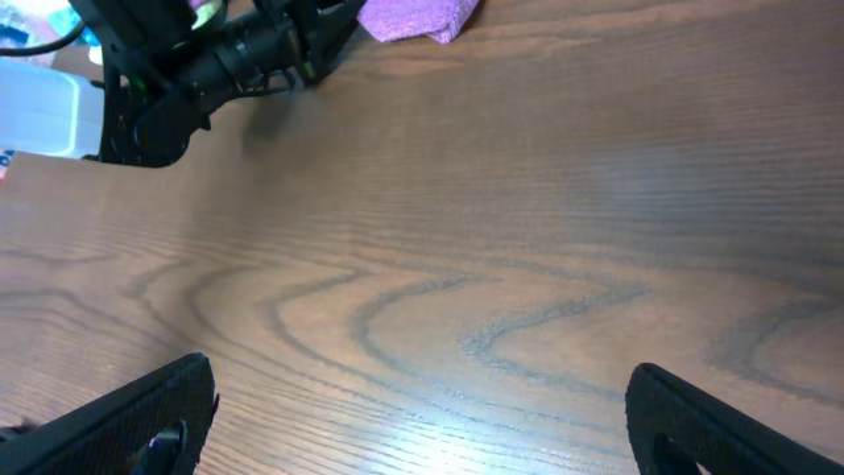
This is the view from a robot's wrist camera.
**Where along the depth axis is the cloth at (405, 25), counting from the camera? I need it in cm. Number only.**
37.6

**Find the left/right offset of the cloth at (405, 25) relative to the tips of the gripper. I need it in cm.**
1.4 left

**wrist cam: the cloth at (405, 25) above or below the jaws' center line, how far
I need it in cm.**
8.4 up

